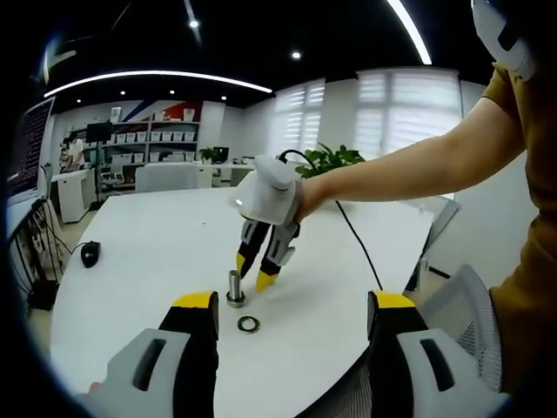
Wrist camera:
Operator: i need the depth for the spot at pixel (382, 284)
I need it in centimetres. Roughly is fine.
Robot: 39
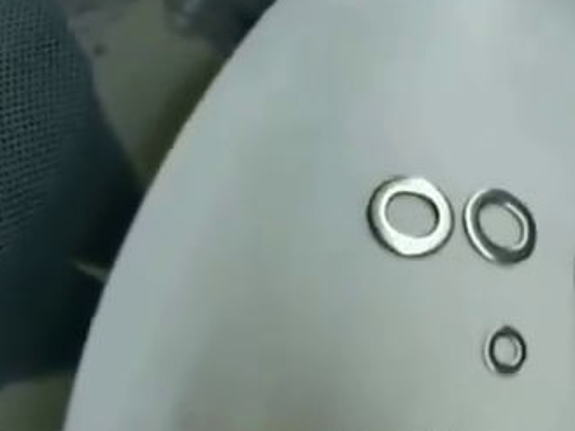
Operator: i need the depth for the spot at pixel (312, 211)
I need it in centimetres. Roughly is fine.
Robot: 15
